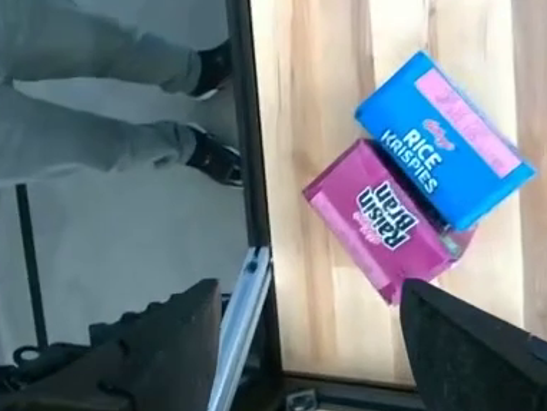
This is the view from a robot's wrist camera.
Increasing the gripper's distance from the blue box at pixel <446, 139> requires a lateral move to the left.
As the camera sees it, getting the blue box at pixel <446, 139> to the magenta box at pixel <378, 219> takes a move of 2.4 centimetres left, 3.4 centimetres down and 2.0 centimetres forward.
